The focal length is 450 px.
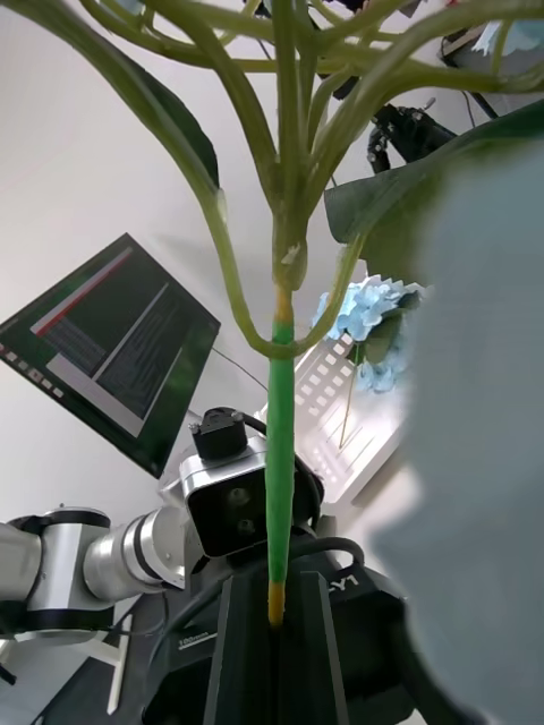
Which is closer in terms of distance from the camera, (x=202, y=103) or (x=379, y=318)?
(x=379, y=318)

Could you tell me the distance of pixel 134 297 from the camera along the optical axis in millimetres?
1717

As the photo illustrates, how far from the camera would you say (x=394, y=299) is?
0.740 m

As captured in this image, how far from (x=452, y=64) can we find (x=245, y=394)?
1.963 meters

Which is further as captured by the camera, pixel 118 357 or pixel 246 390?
pixel 246 390

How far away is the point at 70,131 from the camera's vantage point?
192.3 centimetres

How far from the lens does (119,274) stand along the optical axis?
173.2 centimetres

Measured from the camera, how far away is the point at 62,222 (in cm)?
202.4

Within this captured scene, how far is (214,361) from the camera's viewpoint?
234.1 cm

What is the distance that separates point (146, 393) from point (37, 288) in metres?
1.017

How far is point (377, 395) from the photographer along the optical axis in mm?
772

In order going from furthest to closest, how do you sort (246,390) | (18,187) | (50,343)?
(246,390) → (18,187) → (50,343)

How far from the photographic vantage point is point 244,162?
210.4cm

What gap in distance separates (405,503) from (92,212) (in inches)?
77.12

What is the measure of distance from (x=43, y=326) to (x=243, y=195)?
1234 millimetres

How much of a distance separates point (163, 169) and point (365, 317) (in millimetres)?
1701

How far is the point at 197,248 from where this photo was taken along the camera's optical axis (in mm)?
2166

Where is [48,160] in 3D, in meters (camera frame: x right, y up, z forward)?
(-0.958, 0.897, 1.939)

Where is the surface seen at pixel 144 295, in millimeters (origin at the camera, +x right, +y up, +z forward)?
(-487, 276, 1783)

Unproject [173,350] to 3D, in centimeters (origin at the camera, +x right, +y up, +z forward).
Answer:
(-35.7, 5.2, 172.6)

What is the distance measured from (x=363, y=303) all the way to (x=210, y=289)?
1.613 meters

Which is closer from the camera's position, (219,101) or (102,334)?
(102,334)

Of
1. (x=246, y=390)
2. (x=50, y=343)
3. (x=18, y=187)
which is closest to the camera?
(x=50, y=343)
